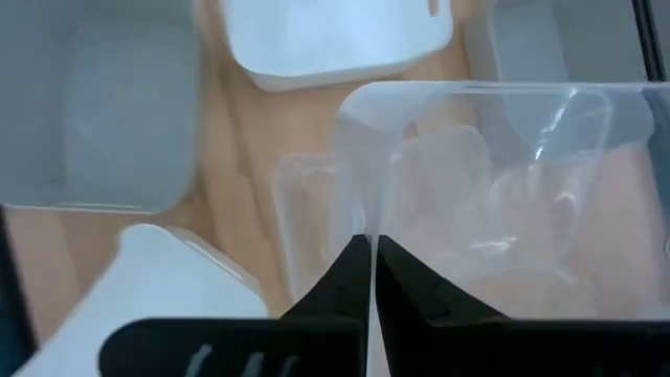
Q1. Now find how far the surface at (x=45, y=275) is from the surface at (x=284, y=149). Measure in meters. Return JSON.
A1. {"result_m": 0.259}

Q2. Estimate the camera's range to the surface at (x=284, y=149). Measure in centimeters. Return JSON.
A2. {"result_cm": 35.4}

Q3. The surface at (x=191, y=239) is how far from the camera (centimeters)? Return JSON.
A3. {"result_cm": 31.7}

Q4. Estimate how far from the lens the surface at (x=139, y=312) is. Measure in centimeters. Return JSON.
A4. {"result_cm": 32.1}

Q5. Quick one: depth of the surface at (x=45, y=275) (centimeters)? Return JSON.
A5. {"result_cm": 32.2}

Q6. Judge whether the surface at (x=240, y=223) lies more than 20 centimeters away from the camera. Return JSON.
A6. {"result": true}

